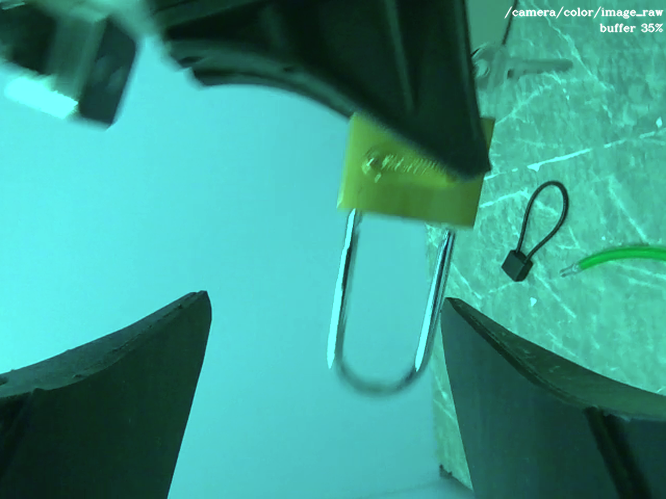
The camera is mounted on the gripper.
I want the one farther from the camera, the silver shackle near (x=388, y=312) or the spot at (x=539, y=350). The silver shackle near (x=388, y=312) is further.
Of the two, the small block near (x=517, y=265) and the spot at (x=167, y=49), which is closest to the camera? The spot at (x=167, y=49), by the look of it.
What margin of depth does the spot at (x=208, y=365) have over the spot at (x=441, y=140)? 0.563 meters behind.
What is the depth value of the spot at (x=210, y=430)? The depth is 0.729 meters.
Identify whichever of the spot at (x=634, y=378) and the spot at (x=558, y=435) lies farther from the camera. The more distant is the spot at (x=634, y=378).
